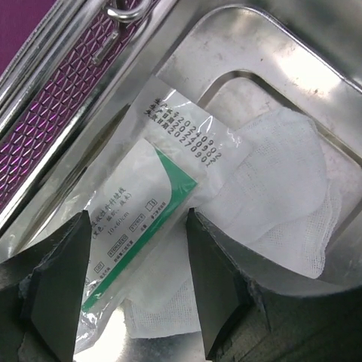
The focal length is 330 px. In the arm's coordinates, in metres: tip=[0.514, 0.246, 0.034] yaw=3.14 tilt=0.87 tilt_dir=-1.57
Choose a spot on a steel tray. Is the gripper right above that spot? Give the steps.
Steel tray: at (351, 69)
Going straight down, the gripper lands at: (138, 218)
Gap right in the image ≈ 0.098 m
Gap up in the image ≈ 0.069 m
Image right, in the arm's axes = (cos(yaw), sin(yaw)) = (cos(3.14), sin(3.14)) = (-1.000, 0.002)
Image up, in the arm's axes = (-sin(yaw), cos(yaw)) = (-0.002, -1.000)
Move = gap right · image right + gap up · image up = 0.098 · (-1.000, 0.002) + 0.069 · (-0.002, -1.000) = (-0.098, -0.069) m
Target = tip + move = (0.514, 0.246) + (-0.098, -0.069) = (0.416, 0.177) m
Length of the move = √((-0.098)² + (-0.069)²) = 0.120 m
Lined up (within 0.02 m)? 0.120 ≥ 0.02, so no
